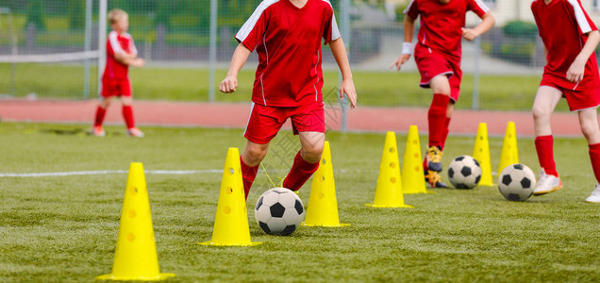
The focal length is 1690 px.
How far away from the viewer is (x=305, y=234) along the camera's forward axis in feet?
32.8

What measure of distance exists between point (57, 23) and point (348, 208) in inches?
1240

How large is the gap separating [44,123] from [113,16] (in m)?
5.15

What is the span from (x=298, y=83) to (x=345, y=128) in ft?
60.3

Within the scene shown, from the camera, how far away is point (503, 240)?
9648 mm

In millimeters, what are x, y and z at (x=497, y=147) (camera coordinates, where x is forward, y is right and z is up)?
(23953, 2800, -87)

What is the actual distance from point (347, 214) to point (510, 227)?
56.6 inches

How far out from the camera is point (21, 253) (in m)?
8.46

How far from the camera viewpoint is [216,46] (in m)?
42.4

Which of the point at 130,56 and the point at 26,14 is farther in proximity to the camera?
the point at 26,14

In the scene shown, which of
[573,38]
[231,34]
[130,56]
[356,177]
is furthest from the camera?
[231,34]

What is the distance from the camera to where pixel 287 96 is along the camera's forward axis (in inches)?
412

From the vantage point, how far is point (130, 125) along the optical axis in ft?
82.0

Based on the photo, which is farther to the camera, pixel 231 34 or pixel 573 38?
pixel 231 34

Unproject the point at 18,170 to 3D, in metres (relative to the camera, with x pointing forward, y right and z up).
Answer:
(16.30, -2.71, -0.28)

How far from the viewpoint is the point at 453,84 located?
1566 centimetres

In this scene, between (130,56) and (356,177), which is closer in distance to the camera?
(356,177)

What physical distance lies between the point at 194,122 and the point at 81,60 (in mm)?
12217

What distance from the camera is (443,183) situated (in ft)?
50.9

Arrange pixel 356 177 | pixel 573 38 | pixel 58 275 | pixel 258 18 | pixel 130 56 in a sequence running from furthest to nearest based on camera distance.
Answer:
pixel 130 56
pixel 356 177
pixel 573 38
pixel 258 18
pixel 58 275

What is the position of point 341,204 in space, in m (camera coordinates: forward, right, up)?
(12.70, 0.32, -0.47)

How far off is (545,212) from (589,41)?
166 cm

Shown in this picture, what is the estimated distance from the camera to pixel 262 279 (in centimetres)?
739
